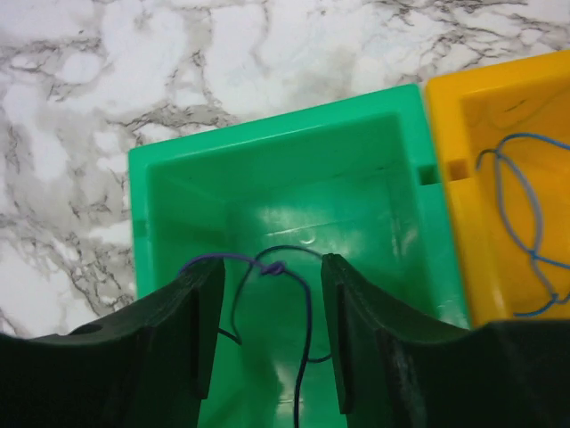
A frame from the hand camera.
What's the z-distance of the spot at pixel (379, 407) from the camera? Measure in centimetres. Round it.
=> 7 centimetres
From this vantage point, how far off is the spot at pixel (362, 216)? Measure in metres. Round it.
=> 0.19 metres
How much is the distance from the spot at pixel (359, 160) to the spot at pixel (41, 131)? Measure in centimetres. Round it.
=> 24 centimetres
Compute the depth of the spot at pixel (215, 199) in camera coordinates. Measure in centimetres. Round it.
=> 21 centimetres
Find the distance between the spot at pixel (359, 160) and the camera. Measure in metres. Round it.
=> 0.18 metres
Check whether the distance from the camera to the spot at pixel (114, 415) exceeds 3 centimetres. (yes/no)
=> yes
